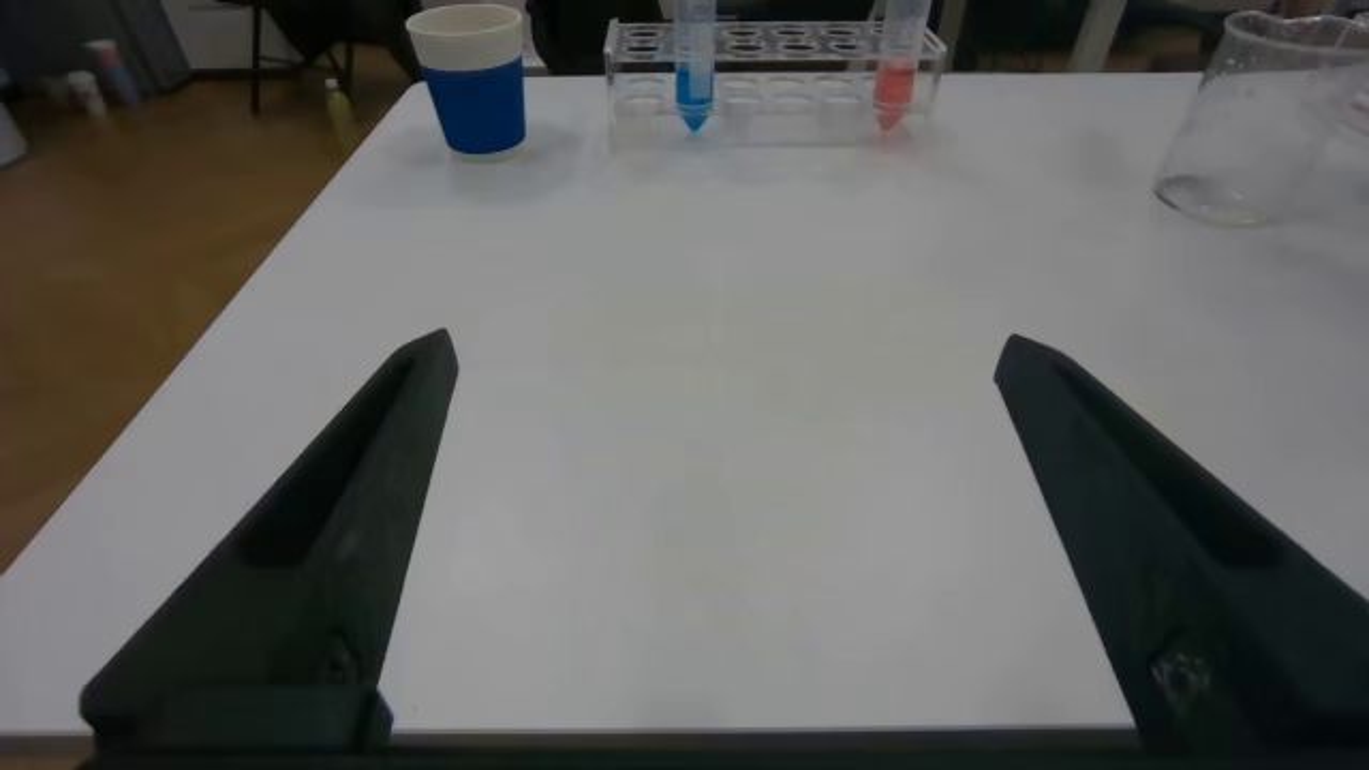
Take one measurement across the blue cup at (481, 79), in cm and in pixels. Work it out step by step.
Actual span ≈ 6.4 cm
Edges: (426, 81), (522, 79)
Span in pixels = √((522 - 426)² + (81 - 79)²) = 96 px
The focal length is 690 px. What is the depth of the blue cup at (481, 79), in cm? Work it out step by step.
Distance from the camera = focal length × actual span / span in pixels = 690 × 6.4 / 96 = 46.0 cm
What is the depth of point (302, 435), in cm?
30.5
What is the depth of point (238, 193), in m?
2.027
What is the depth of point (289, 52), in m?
2.682
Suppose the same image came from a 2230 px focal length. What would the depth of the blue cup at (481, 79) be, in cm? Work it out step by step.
Distance from the camera = focal length × actual span / span in pixels = 2230 × 6.4 / 96 = 148.7 cm
